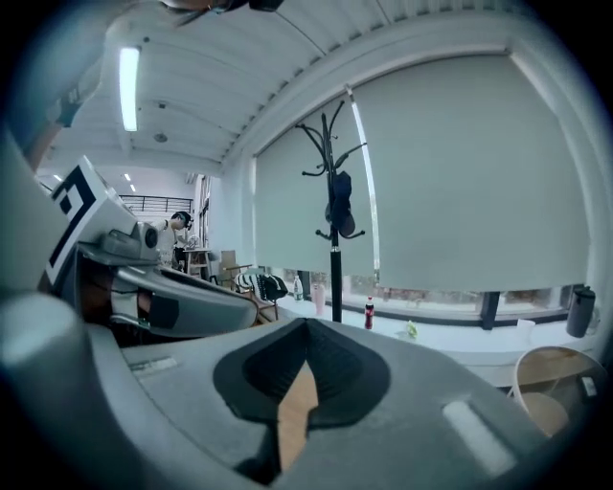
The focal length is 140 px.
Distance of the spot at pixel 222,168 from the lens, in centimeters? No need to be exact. About 266 centimeters.
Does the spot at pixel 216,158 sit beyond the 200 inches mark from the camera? no
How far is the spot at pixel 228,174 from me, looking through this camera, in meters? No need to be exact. The depth is 2.50 meters.
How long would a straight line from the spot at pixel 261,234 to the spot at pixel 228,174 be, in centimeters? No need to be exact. About 157 centimeters apart.
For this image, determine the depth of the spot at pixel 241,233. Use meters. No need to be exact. I'd estimate 2.11 meters.
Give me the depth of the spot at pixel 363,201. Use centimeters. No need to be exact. I'd estimate 111 centimeters.
